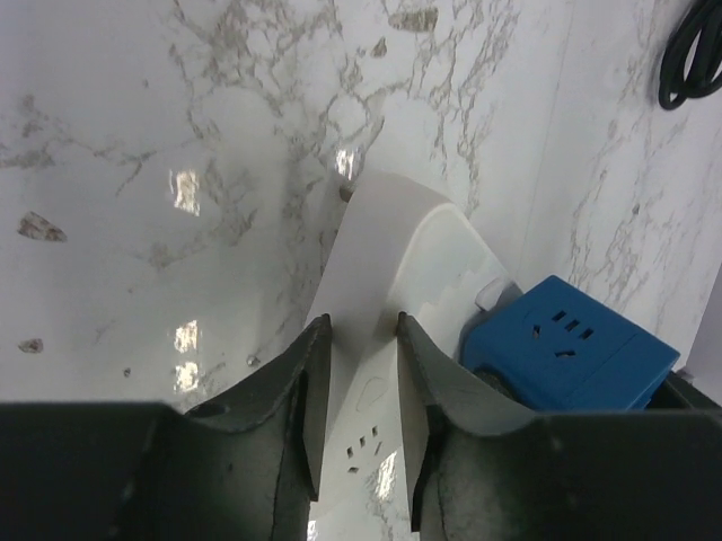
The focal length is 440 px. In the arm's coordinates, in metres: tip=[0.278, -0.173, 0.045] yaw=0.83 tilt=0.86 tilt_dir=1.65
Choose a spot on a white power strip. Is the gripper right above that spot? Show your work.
White power strip: at (407, 254)
Spot straight below the gripper: (362, 327)
Gap right in the picture ≈ 0.008 m
Gap up in the picture ≈ 0.027 m
Picture right, in the arm's axes = (cos(yaw), sin(yaw)) = (cos(0.83), sin(0.83)) = (0.675, 0.738)
Picture up, in the arm's axes = (-sin(yaw), cos(yaw)) = (-0.738, 0.675)
Move = gap right × picture right + gap up × picture up = 0.008 × (0.675, 0.738) + 0.027 × (-0.738, 0.675) = (-0.015, 0.024) m
New position = tip + move = (0.278, -0.173) + (-0.015, 0.024) = (0.263, -0.149) m
Distance to move = √((-0.015)² + 0.024²) = 0.028 m
Lined up (within 0.02 m)? 0.028 ≥ 0.02, so no
